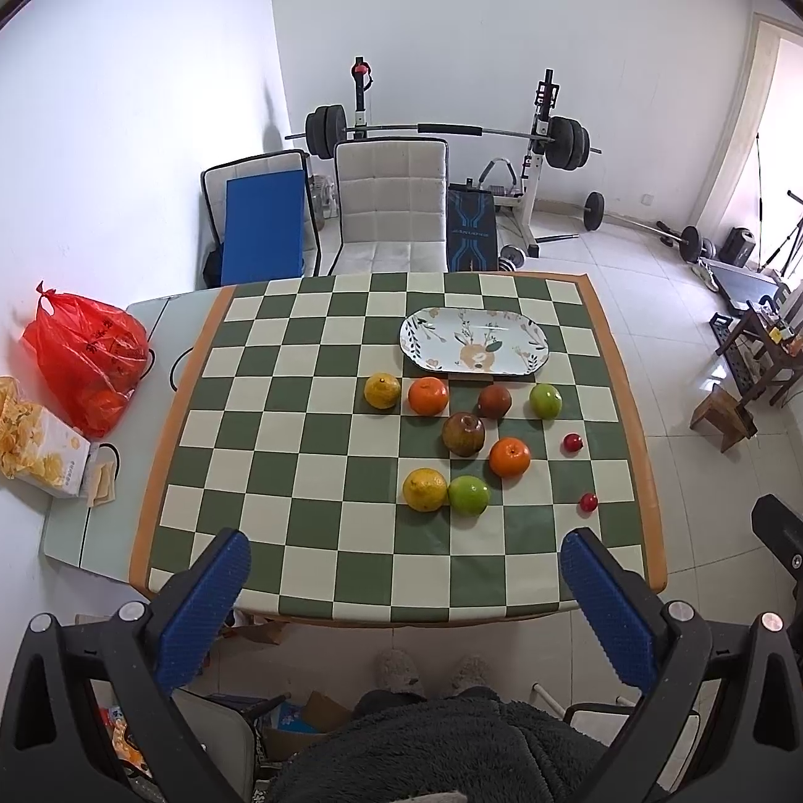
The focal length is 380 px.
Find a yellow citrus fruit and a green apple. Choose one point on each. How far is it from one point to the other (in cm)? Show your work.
Yellow citrus fruit: pixel (425, 489), depth ≈ 50.4 cm
Green apple: pixel (467, 491), depth ≈ 51.1 cm
Difference in the image plane ≈ 5.8 cm
Depth difference = 51.1 − 50.4 = 0.7 cm
Distance = √(difference in the image plane² + depth difference²) = √(5.8² + 0.7²) = 5.8 cm
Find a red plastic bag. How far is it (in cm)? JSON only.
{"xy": [89, 346], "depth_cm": 52.6}
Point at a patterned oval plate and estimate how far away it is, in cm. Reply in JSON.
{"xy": [443, 338], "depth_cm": 68.6}
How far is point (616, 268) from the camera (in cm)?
196.8
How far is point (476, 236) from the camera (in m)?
1.78
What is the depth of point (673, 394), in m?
1.50
